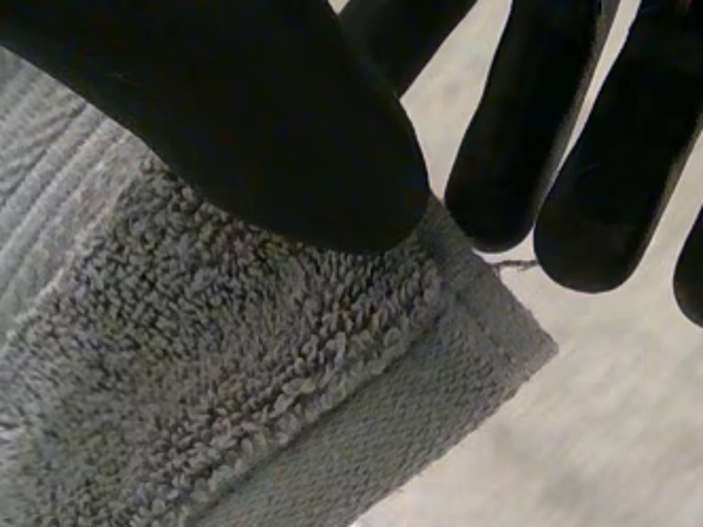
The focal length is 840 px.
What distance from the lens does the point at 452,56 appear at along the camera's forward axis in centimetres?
69.1

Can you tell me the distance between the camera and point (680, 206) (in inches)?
24.27

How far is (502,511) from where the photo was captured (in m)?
0.687

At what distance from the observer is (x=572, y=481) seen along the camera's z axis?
0.661 metres

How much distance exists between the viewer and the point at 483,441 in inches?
27.35

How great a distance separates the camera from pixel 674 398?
624mm

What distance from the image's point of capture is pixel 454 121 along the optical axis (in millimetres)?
692

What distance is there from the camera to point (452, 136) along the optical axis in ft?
2.277
